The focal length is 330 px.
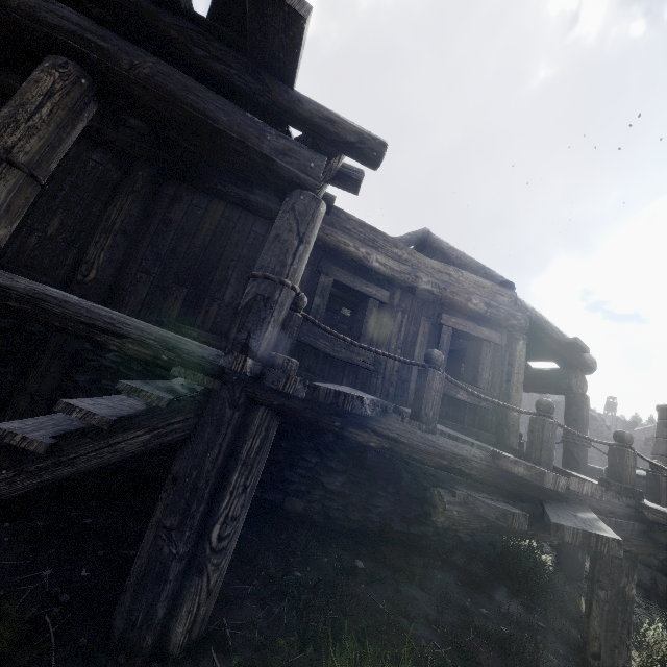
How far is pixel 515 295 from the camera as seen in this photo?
675 centimetres

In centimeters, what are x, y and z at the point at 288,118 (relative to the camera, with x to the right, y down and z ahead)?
(-45, -212, 329)

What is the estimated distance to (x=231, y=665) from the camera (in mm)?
2457

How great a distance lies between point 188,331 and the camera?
4.75 metres

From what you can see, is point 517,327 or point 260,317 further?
point 517,327

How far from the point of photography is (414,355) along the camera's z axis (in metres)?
5.89

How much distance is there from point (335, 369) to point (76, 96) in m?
4.30

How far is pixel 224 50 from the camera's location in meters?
3.04

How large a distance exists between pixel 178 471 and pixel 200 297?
9.88 feet

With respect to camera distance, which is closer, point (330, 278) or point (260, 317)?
point (260, 317)

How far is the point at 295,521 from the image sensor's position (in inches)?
192

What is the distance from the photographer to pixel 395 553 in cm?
466

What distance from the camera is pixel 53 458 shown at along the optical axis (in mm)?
2344

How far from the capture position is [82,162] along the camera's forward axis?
4.71 meters

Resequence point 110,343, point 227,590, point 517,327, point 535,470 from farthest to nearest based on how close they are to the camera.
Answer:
point 517,327, point 227,590, point 535,470, point 110,343

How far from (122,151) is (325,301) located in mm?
3667

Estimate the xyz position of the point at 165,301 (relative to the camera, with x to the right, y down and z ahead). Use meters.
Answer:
(-2.42, -0.46, 4.79)

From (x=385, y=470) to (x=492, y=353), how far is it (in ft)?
10.1

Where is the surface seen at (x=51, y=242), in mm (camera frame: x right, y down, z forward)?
(-3764, -1218, 4453)

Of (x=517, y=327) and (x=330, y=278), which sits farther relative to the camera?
(x=517, y=327)

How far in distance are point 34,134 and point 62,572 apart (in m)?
3.54

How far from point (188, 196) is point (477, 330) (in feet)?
17.8

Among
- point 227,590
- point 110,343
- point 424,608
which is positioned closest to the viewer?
point 110,343
